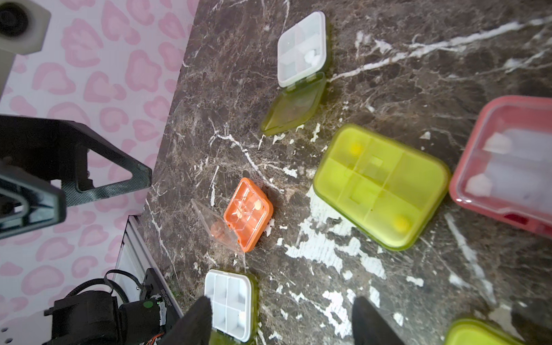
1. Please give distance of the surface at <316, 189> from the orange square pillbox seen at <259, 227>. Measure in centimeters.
8.9 centimeters
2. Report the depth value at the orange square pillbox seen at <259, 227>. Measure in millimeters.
264 millimeters
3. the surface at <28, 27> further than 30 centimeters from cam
no
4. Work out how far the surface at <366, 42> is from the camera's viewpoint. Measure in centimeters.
22.9 centimeters
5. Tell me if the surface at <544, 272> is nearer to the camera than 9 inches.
yes
